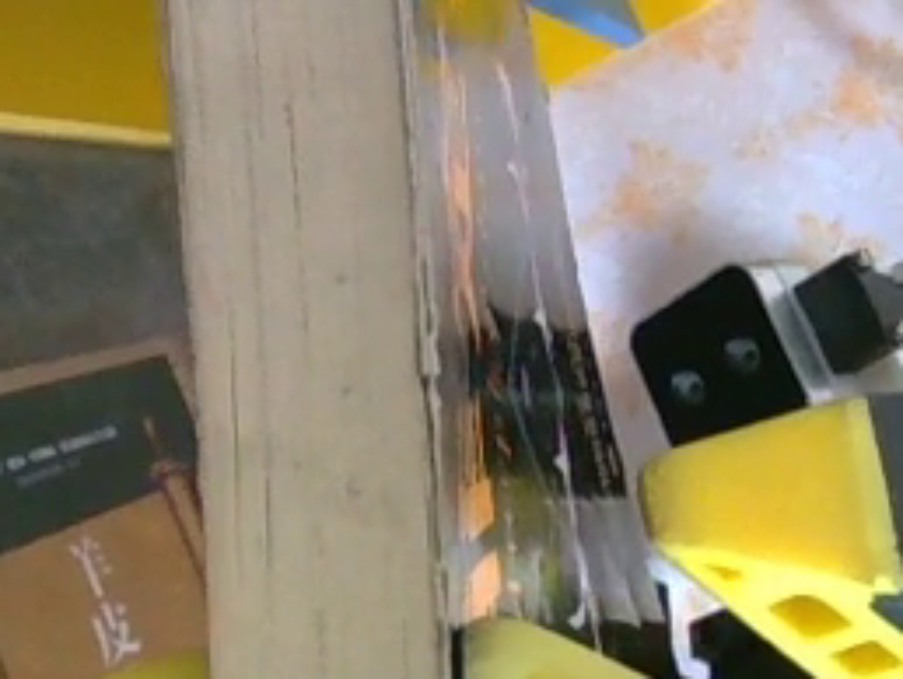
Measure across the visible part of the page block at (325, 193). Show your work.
Actual size ≈ 1.2 cm
Edge pixels: (180, 204), (411, 187)
Apparent size = sqrt((411 - 180)^2 + (204 - 187)^2) = 232 px
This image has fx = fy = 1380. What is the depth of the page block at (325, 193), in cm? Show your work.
Distance from the camera = focal length * actual size / apparent size = 1380 * 1.2 / 232 = 7.1 cm
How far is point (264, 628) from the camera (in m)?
0.067
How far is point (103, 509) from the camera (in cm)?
36.9
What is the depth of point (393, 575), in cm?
6.7
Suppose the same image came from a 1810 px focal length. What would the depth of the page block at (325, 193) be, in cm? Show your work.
Distance from the camera = focal length * actual size / apparent size = 1810 * 1.2 / 232 = 9.4 cm
